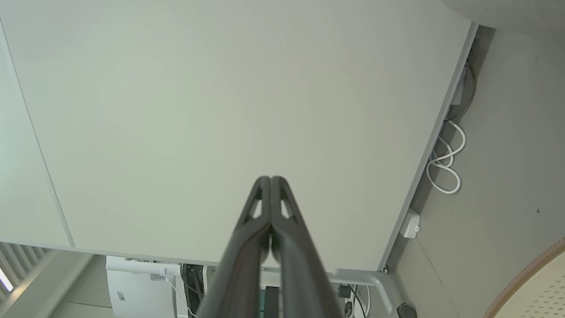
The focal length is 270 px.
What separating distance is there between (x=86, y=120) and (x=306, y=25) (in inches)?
25.46

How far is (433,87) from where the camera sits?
2.286ft

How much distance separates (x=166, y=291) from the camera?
1163mm

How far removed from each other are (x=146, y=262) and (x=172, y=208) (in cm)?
42.1

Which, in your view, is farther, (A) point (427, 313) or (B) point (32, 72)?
(A) point (427, 313)

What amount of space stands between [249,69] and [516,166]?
2.104 feet

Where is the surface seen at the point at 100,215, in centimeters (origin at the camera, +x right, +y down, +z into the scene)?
(-63.2, 19.4, 87.1)

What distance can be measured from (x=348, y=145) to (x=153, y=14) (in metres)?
0.596

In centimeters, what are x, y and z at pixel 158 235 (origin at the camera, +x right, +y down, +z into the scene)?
(-45.0, 27.4, 91.7)

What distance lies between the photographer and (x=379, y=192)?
84.1cm

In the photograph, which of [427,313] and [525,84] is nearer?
[525,84]

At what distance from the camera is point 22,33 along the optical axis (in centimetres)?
60.8

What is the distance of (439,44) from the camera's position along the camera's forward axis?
25.59 inches

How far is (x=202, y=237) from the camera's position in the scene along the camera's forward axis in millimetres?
924

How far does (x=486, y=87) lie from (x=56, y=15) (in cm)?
106.4

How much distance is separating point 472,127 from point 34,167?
4.268 feet

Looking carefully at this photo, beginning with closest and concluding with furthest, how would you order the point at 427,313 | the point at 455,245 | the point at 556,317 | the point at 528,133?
the point at 556,317, the point at 528,133, the point at 455,245, the point at 427,313

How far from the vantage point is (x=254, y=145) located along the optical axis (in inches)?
30.06

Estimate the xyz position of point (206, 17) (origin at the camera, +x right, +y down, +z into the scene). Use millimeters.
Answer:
(-177, -328, 615)

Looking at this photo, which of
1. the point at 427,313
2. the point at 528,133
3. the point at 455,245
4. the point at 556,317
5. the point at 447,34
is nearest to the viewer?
the point at 556,317

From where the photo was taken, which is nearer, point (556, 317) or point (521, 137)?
point (556, 317)

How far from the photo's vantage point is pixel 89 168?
2.586 feet

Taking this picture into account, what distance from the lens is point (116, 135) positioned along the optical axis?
29.17 inches
